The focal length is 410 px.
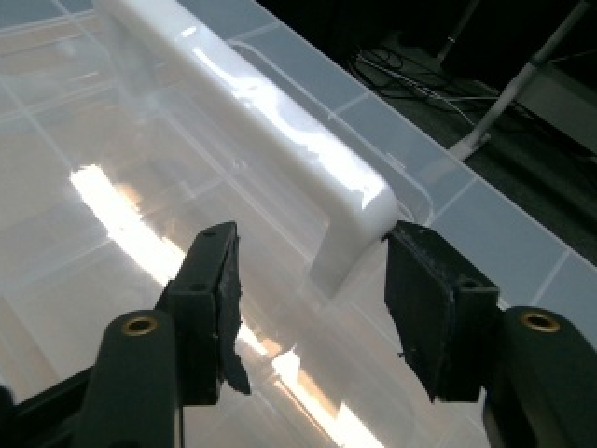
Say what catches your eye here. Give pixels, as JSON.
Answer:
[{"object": "smooth white handle", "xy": [258, 112]}]

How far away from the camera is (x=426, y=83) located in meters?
1.793

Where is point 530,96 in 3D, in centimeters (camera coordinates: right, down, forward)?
(77.7, -42.9, 139.0)

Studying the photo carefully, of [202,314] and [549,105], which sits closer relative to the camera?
[202,314]

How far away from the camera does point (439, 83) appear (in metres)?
1.816

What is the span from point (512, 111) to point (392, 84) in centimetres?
53.2

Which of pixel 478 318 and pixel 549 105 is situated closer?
pixel 478 318

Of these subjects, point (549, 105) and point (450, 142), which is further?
point (450, 142)

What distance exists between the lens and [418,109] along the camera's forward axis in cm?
167.8

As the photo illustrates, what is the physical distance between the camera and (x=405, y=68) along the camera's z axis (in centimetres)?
182.1

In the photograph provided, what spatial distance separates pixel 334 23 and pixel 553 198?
40.97 inches

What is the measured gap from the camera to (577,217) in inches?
60.80

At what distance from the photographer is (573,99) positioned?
1.316 meters

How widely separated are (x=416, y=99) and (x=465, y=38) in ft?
1.223

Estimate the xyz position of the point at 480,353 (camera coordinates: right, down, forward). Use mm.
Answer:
(34, 24, 77)

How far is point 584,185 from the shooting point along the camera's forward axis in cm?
166.6

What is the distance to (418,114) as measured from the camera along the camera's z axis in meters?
1.658

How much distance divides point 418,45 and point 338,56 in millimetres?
541
